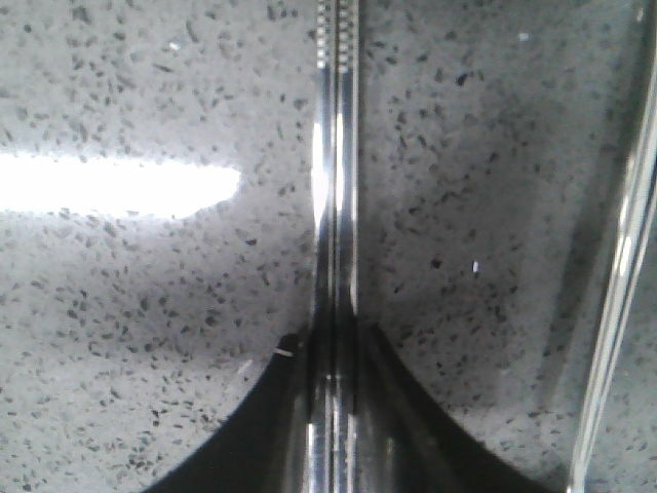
Tell me how far into the scene pixel <124, 122> sits, measured from the camera. Answer in cm. Roughly 10.6 centimeters.
Tell me how far into the scene pixel <436, 232> sits, measured from the camera. Answer in cm. Roughly 11.8 centimeters.
Tell me how far into the scene pixel <137, 289> sits, measured from the camera. Answer in cm. Roughly 11.8 centimeters.
Tell me how far into the scene pixel <192, 445> sits, measured from the camera. Answer in cm. Roughly 13.2 centimeters.
Tell me how far into the scene pixel <590, 260> sits, measured from the camera. Answer in cm. Roughly 12.2 centimeters.
Tell me how far into the scene pixel <542, 340> sits, measured from the camera. Answer in cm. Roughly 12.8 centimeters.
Let me know the depth of pixel <403, 103>. Answer in cm. Roughly 10.8 centimeters.
